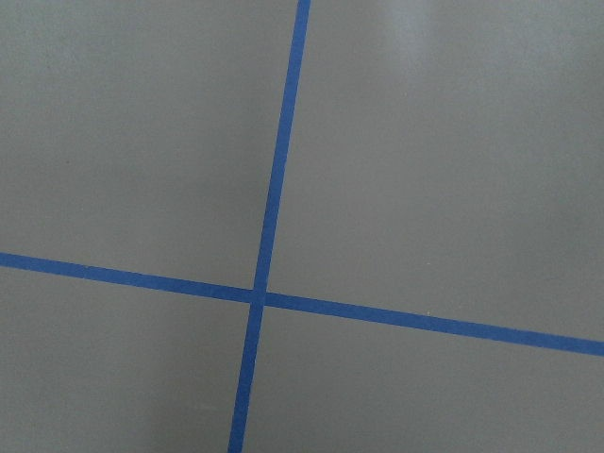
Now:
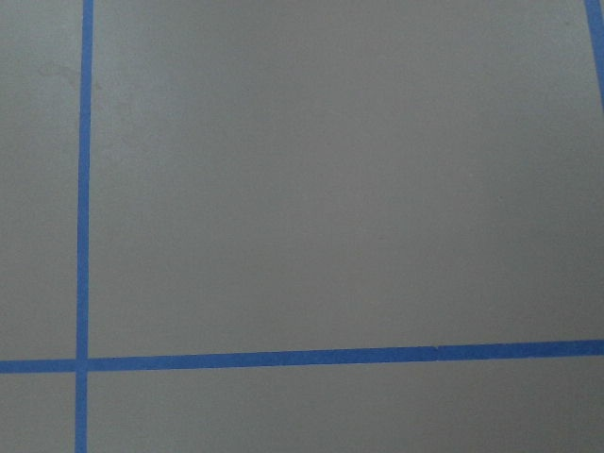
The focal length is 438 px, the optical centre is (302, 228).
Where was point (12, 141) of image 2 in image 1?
out of view
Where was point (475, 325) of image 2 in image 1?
[127, 254]
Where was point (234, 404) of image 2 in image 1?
out of view
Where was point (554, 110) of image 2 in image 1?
[247, 83]
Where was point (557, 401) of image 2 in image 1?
[174, 332]
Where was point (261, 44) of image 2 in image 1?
out of view
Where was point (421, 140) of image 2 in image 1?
[130, 82]
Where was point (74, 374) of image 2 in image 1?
out of view
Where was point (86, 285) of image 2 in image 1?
out of view
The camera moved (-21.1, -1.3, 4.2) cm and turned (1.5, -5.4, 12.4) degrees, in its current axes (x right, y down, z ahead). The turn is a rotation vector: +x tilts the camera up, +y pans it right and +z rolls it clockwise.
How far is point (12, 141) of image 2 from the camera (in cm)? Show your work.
Match in image 1: out of view, so can't triangulate
Depth by eye ≈ 38.1 cm
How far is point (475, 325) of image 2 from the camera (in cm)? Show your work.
Match in image 1: (127, 254)
Lens distortion: small
Corrected for the turn = (127, 254) rotated by (-1.5, 5.4, -12.4) degrees = (183, 296)
Shift in x = 183 − 475 = -292 px
Pixels from centre = 183 − 302 = -119 px
Depth = (focal length × move right − pixels from centre × move ahead) ÷ shift = (438 × (-21.1) − (-119) × 4.2) ÷ (-292) = (-9241.8 − (-499.8)) ÷ (-292) = -8742 ÷ (-292) = 29.9 cm
